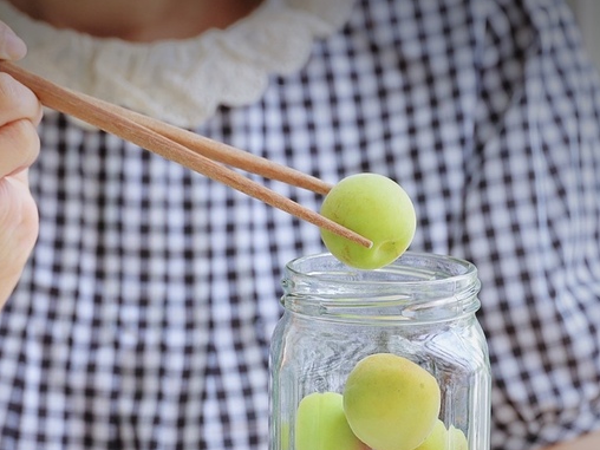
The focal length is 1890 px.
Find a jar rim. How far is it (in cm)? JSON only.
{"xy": [382, 288], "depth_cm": 68.7}
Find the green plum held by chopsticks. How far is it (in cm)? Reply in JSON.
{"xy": [369, 219], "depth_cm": 67.1}
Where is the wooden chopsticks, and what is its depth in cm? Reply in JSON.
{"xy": [169, 144], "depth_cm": 65.1}
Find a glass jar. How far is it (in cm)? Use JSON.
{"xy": [373, 428], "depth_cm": 67.1}
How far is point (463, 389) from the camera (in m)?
0.708
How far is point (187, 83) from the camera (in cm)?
100.6
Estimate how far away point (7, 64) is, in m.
0.679
